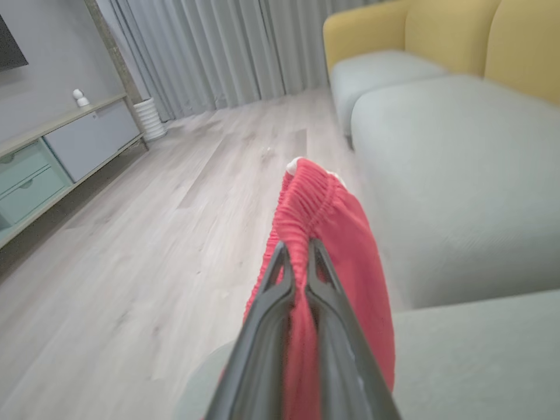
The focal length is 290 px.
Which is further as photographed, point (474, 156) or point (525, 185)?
point (474, 156)

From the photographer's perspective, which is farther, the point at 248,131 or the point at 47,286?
the point at 248,131

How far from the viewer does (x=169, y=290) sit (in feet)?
3.529

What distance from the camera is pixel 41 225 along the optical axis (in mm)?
1896

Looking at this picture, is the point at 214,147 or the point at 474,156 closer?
the point at 474,156

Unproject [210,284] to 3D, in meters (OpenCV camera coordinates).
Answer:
(-0.253, 0.272, 1.045)

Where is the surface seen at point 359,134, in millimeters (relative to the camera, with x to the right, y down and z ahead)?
(339, -324, 1211)

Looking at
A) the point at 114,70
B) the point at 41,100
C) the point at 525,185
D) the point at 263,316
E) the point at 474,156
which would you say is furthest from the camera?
the point at 114,70

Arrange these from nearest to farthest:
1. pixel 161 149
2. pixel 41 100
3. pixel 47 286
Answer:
1. pixel 47 286
2. pixel 41 100
3. pixel 161 149

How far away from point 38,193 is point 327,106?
2.213 m

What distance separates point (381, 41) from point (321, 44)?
1.062 metres

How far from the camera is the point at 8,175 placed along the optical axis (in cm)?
152.7

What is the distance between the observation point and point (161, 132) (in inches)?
121.75

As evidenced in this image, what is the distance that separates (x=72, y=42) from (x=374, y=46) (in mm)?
2590

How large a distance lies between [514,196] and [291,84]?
3.300 metres

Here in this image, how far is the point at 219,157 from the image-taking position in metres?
2.151

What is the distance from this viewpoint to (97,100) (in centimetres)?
275.0

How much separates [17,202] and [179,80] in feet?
8.122

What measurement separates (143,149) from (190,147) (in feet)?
2.222

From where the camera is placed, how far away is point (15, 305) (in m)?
1.234

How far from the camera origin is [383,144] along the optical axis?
0.871 m

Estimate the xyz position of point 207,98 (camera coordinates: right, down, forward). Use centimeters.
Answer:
(-88.4, -136.9, 359.3)

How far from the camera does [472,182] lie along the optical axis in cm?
55.3
